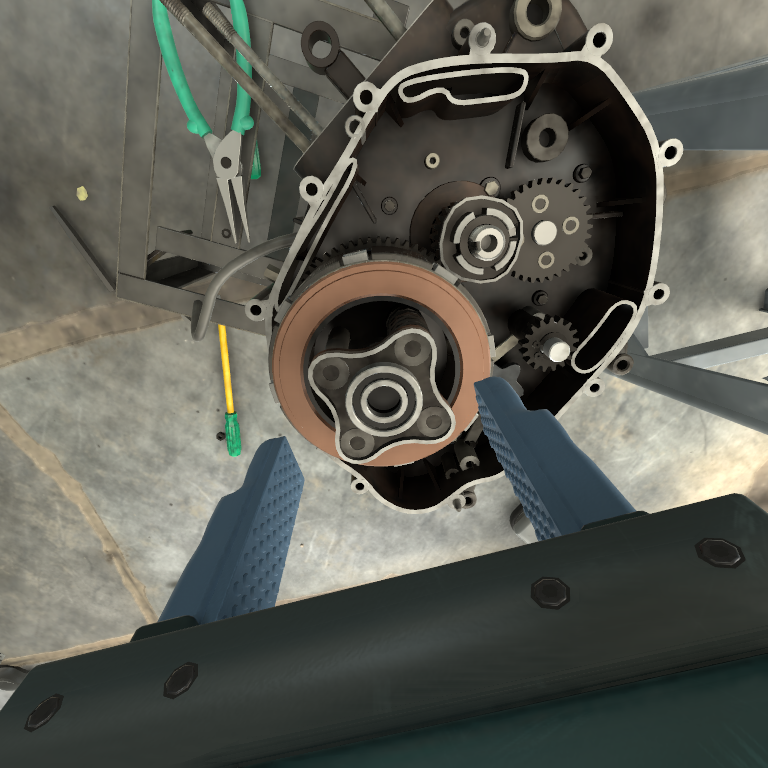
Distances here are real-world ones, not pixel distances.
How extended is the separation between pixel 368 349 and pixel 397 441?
4.5cm

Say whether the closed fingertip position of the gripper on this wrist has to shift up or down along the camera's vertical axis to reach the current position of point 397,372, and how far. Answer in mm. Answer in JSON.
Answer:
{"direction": "up", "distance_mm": 22}

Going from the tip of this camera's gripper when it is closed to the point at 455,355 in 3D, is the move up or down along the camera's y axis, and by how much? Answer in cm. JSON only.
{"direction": "up", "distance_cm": 3.1}

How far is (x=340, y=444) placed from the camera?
19.6 cm

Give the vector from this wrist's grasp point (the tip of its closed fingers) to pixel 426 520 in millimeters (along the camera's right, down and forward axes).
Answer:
(86, 261, 722)

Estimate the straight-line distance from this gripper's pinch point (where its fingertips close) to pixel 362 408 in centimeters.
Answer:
3.4

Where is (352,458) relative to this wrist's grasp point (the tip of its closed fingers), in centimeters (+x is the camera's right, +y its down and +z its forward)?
(-1.5, 1.7, 4.5)

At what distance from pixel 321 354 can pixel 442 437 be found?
6.5 centimetres

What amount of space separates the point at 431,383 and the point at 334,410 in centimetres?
4.3

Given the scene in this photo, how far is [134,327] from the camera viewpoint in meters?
0.705

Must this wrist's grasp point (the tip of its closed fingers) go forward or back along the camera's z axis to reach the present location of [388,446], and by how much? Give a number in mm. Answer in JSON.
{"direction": "forward", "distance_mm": 42}

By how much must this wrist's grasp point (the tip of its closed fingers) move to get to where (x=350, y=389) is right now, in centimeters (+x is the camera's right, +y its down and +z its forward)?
(-1.5, -1.5, 2.8)

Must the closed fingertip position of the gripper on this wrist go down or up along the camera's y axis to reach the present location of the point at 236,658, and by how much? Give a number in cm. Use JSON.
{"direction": "down", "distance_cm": 2.0}

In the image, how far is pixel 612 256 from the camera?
0.277 m

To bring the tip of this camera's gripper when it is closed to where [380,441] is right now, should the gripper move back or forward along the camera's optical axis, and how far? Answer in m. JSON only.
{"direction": "forward", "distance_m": 0.044}

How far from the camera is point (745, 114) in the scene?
32.8 centimetres

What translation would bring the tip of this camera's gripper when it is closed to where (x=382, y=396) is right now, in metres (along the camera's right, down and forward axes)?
(-0.001, -0.012, 0.039)

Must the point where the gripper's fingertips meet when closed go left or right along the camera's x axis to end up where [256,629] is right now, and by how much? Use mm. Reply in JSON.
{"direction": "left", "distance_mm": 19}

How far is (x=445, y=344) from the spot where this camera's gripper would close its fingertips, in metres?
0.098

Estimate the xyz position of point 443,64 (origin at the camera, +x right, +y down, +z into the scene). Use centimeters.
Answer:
(2.8, -15.1, 20.2)
